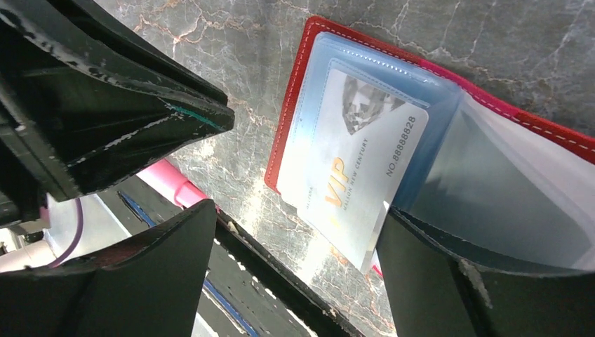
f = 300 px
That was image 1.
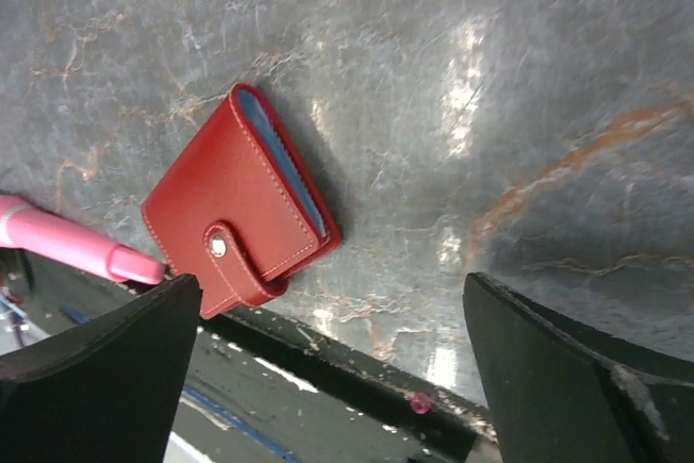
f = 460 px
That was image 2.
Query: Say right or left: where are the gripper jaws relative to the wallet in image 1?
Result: left
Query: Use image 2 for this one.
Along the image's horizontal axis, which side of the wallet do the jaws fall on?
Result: right
